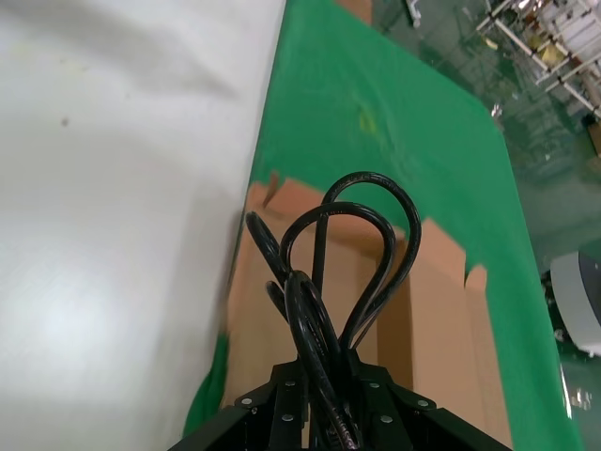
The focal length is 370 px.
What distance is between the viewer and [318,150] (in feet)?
1.691

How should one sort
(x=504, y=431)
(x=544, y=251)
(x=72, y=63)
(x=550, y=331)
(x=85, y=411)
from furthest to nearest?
(x=544, y=251), (x=550, y=331), (x=504, y=431), (x=72, y=63), (x=85, y=411)

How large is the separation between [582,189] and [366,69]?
11.920 feet

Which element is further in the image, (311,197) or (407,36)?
(407,36)

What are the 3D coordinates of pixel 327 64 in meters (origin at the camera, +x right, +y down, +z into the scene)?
(0.041, -0.274, 0.615)

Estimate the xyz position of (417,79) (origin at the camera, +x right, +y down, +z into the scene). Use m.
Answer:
(0.238, -0.307, 0.758)

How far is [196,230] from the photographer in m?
0.378

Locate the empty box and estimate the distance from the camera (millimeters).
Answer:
(441, 320), 470 millimeters

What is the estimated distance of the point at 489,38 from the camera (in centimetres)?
379.7

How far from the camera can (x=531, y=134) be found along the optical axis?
3.322 metres

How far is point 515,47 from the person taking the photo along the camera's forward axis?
12.953ft

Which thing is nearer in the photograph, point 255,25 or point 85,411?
point 85,411

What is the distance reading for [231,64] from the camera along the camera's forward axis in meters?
0.505

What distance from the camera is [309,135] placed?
519 millimetres

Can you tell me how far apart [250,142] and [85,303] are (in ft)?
0.856

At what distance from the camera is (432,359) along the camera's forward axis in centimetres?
41.7

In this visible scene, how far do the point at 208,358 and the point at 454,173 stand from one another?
0.558 metres

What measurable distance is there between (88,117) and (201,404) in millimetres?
299
